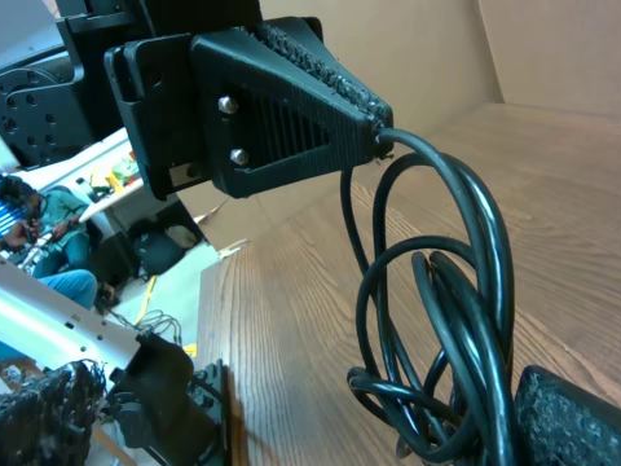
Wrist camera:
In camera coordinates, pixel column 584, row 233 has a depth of 20 inches.
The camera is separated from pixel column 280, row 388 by 21 inches.
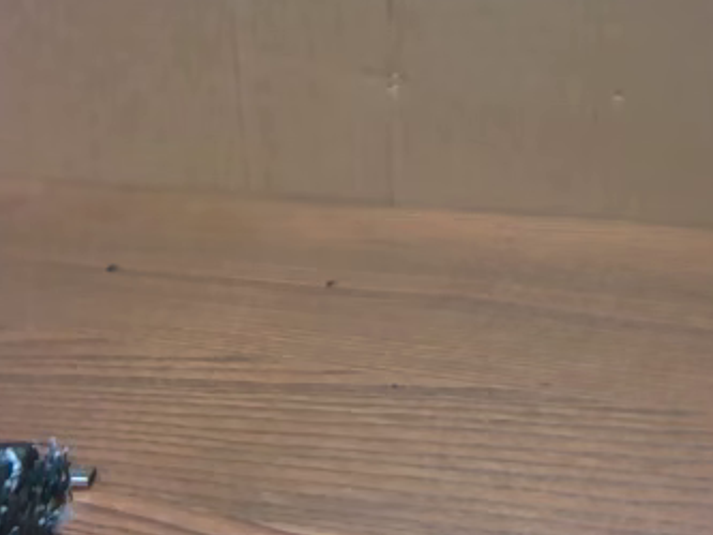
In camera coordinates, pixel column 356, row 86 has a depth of 24 inches.
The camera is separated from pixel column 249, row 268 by 22 inches.
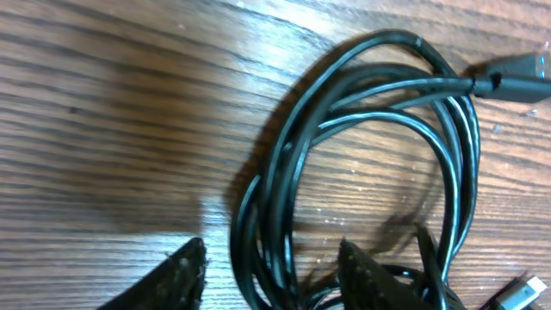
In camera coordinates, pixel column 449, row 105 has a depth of 4 inches.
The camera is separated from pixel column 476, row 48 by 4 inches.
